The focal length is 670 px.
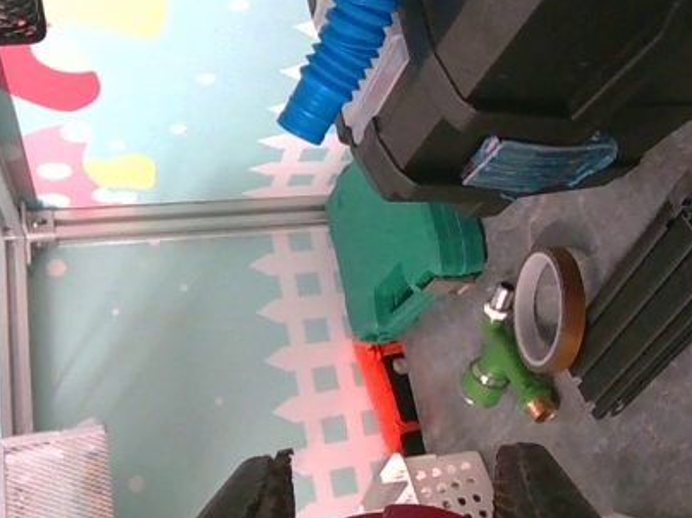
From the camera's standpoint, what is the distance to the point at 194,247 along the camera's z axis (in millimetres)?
813

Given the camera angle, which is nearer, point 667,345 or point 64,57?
point 667,345

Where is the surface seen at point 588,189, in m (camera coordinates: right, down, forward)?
(0.168, -0.048, 0.456)

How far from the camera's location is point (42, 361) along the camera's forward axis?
724mm

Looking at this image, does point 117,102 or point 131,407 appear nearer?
point 117,102

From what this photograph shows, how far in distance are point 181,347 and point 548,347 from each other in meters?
0.435

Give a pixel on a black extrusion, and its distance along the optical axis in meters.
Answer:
(663, 297), 0.378 meters

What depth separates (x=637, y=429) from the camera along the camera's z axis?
43.1cm

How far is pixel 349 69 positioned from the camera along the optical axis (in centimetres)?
29.8

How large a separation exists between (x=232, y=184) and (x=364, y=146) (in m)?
0.446

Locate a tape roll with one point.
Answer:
(550, 307)

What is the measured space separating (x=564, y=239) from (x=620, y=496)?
184 mm

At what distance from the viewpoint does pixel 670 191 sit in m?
0.387

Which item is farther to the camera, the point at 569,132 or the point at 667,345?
the point at 667,345

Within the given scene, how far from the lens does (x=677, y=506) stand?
1.323 feet

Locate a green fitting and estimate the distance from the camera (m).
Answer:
[497,362], 0.543 m

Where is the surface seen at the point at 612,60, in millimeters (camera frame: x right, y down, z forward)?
(110, -82, 271)

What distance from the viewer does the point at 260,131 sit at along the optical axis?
682 millimetres

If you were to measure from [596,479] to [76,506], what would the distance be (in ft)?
1.374

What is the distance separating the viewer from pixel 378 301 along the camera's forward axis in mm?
708
